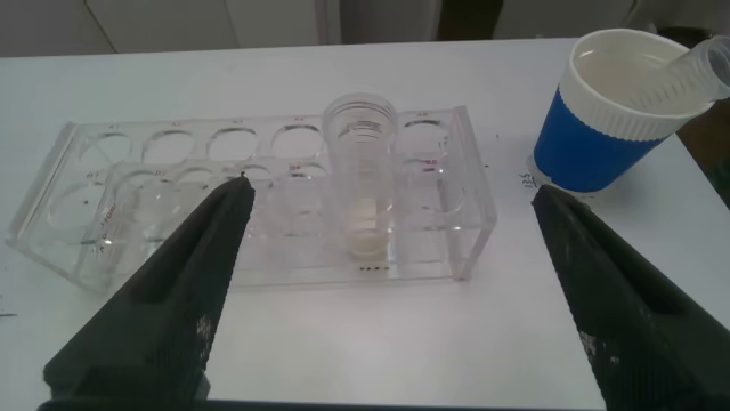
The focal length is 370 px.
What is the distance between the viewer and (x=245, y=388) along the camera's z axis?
0.667 ft

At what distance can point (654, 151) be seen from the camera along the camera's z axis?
0.291m

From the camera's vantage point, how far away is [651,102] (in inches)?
7.97

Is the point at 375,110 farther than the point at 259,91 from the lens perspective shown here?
No

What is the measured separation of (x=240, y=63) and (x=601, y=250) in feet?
1.123

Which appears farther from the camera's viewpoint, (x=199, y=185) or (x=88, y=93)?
(x=88, y=93)

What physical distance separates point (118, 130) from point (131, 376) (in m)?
0.197

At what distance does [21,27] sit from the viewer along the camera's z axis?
3.235ft

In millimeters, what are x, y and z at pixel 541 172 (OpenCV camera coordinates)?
(133, -27, 274)

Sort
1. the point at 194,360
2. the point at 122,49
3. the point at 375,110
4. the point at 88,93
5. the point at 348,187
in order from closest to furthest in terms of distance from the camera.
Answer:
the point at 194,360 < the point at 375,110 < the point at 348,187 < the point at 88,93 < the point at 122,49

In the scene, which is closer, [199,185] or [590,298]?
[590,298]

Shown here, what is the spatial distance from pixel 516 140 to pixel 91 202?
29.1 centimetres

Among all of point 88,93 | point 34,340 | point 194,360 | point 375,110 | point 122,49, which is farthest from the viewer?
point 122,49

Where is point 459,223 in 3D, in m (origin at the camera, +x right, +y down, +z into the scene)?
(0.049, 0.007, 0.187)

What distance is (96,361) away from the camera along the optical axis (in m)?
0.064

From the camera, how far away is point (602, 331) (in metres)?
0.087

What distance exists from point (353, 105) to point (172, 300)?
0.107m

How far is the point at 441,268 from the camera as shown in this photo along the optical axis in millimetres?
239

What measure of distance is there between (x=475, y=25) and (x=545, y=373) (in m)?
1.689

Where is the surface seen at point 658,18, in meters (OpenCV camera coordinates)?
(1.107, -0.711, 1.368)

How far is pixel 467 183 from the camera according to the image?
19.6cm

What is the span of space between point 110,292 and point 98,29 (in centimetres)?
121.1

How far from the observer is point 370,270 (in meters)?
0.237
